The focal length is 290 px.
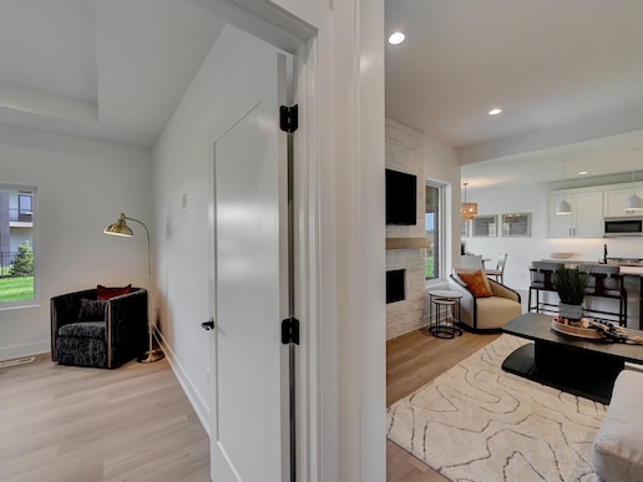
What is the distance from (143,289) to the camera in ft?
12.7

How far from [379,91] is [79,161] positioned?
4.26 meters

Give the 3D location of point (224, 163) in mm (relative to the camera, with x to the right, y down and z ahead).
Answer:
(-509, -403, 1500)

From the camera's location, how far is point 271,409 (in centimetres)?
111

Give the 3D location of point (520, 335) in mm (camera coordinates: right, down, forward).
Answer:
(1814, 871, 2711)

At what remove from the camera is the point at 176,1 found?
167cm

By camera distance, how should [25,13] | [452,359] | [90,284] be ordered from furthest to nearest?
[90,284] → [452,359] → [25,13]

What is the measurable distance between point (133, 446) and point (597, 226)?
27.2 ft

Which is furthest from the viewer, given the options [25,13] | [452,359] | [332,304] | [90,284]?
[90,284]

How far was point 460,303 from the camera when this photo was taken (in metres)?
4.28

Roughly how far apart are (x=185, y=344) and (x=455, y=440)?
233 centimetres

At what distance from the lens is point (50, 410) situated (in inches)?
90.5

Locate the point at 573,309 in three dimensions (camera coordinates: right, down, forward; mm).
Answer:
(2326, 636, 2752)

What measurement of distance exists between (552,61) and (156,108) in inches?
145

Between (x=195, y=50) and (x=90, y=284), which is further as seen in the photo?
(x=90, y=284)

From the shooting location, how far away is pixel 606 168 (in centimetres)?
553

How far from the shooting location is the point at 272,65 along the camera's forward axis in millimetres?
1098

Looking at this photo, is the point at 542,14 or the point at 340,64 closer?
the point at 340,64

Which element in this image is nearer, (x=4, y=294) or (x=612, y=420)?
(x=612, y=420)

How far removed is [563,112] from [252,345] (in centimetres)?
431

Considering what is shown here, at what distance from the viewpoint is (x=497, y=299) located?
14.0 ft

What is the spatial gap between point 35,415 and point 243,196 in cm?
267

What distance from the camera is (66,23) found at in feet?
6.58
